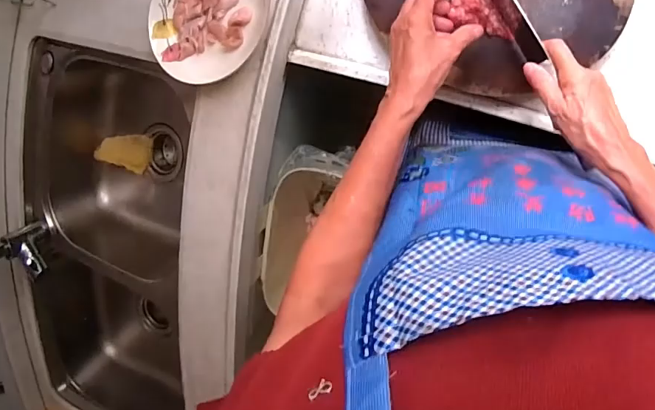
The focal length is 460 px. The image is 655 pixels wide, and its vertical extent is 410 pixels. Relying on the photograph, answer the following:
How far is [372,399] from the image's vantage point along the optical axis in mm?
191

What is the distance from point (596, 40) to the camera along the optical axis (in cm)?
41.4

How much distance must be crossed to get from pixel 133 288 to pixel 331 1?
65.0cm

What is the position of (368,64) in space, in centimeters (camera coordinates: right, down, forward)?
(4.4, -16.8, 52.8)

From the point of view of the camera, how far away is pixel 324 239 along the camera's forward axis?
38.4cm

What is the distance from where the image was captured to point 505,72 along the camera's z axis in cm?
47.5

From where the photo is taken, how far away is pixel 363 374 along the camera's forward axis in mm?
204

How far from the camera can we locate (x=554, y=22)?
42.2 cm

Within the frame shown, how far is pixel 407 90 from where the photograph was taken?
0.38m

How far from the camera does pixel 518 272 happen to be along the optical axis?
0.21 meters

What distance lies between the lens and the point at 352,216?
38.5 centimetres

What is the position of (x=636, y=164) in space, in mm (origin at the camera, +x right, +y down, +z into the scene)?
(252, -33, 311)

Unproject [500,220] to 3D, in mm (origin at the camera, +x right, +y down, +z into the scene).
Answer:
(109, 10, 273)
